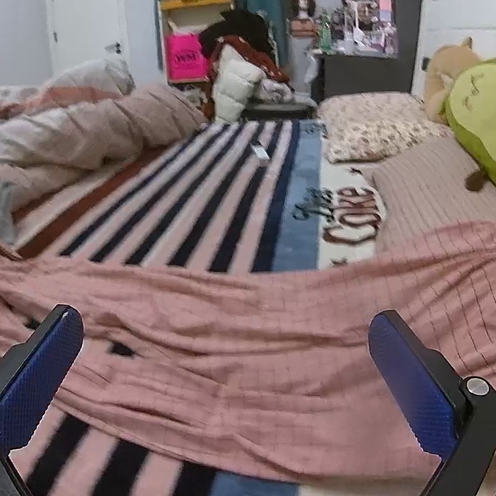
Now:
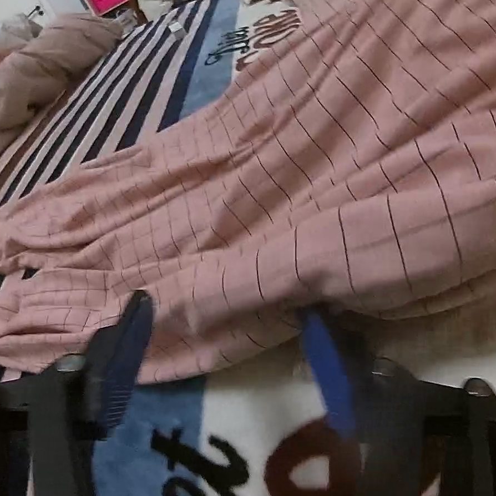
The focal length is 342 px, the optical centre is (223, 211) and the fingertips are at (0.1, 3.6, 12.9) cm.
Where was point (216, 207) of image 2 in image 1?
[328, 371]
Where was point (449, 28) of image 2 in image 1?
out of view
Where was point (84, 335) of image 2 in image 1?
[212, 434]
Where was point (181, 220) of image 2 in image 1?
[298, 371]
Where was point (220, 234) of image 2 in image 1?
[325, 388]
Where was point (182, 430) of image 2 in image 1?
out of view
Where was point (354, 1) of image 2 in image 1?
[447, 256]
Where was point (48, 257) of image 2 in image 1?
[152, 347]
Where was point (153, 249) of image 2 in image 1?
[272, 384]
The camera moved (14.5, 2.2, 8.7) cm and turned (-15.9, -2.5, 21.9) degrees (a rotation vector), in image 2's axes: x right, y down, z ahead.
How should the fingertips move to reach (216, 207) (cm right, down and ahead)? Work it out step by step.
Same point in image 1: (328, 371)
Lens distortion: too large to triangulate
Depth by eye: about 20.8 cm
Right of the camera = (x - centre x) * depth / focal length = (216 - 223) * 20.8 / 342 = -0.4 cm
Down from the camera = (y - centre y) * depth / focal length = (207 - 211) * 20.8 / 342 = -0.2 cm
From the fingertips = (right, down, depth) - fingertips = (-0.4, -0.2, 20.8) - (0.1, 3.6, 12.9) = (-0.5, -3.8, 7.9) cm
Is that point where the fingertips would close? no
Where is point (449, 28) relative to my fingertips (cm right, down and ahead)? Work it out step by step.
Same point in image 1: out of view, so can't triangulate
Depth by eye: about 11.0 cm
Right of the camera: about 9.9 cm
Down from the camera: about -8.1 cm
From the fingertips = (right, down, depth) - fingertips = (9.9, -8.1, 11.0) - (0.1, 3.6, 12.9) = (9.8, -11.7, -1.9) cm
Is that point where the fingertips would close? no
